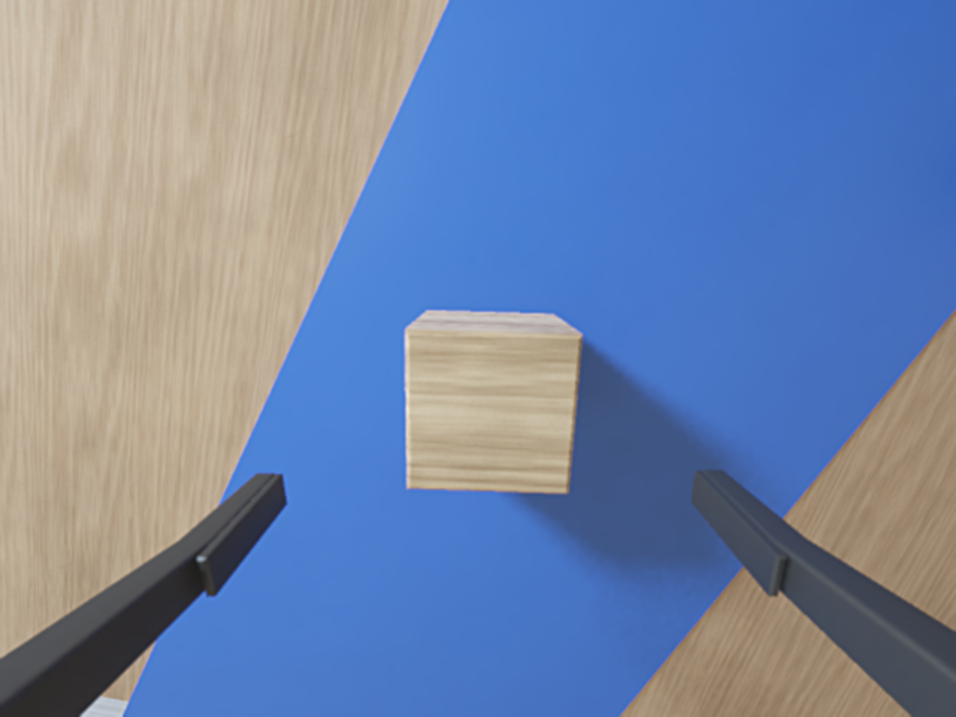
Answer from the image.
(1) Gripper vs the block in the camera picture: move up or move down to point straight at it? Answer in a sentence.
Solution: Head up to aim at the block.
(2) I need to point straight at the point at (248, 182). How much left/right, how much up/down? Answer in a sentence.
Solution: Jog 98 millimetres left and 87 millimetres up.
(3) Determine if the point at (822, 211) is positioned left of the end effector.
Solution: no
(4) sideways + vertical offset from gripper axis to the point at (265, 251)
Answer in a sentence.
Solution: That's 95 millimetres left and 59 millimetres up.
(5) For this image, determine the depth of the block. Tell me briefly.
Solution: 128 millimetres, roughly.
